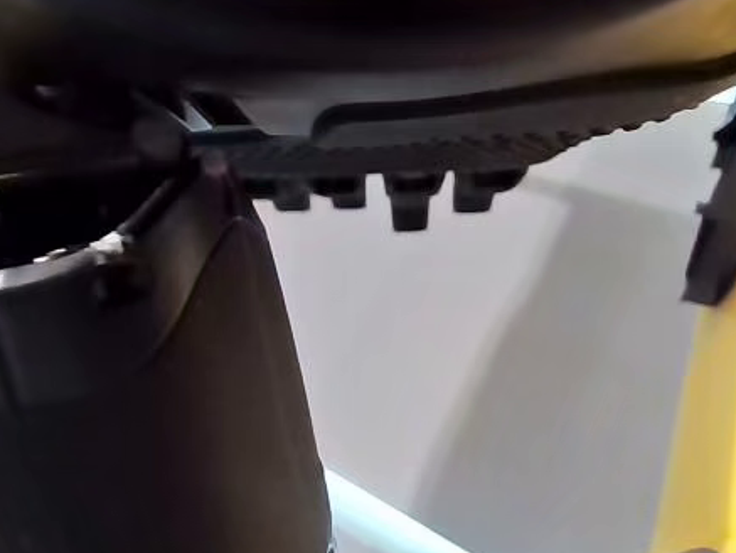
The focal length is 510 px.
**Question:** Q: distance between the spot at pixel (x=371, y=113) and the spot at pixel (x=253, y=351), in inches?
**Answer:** They're about 1.2 in apart.

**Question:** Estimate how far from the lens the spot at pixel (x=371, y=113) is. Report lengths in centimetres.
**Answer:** Estimated at 5.2 cm.

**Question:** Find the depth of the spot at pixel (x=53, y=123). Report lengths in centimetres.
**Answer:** 5.1 cm from the camera.

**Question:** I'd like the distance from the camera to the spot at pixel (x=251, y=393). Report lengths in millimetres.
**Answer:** Around 60 mm.

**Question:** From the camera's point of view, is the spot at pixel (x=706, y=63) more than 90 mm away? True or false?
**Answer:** False

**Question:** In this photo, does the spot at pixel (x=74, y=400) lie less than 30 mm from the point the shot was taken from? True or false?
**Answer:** False

